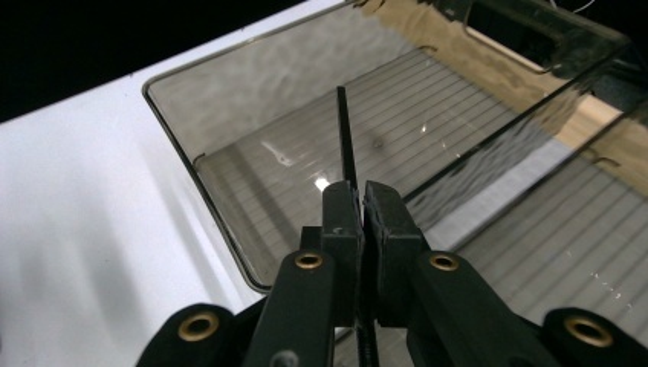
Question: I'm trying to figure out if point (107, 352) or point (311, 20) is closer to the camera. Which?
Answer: point (107, 352)

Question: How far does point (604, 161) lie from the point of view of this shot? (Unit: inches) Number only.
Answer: 9.4

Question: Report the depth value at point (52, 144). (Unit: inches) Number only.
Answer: 11.2

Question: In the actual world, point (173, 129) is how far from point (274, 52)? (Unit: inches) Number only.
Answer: 3.5

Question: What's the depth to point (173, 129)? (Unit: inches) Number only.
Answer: 9.1

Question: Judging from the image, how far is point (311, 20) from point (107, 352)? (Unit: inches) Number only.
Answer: 9.8

